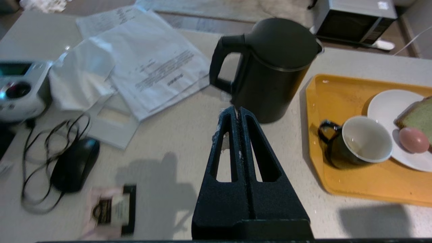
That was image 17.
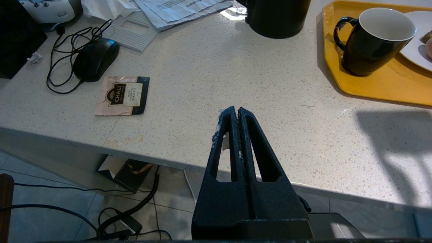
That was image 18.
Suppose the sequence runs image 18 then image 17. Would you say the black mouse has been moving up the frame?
no
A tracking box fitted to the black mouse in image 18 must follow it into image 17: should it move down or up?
down
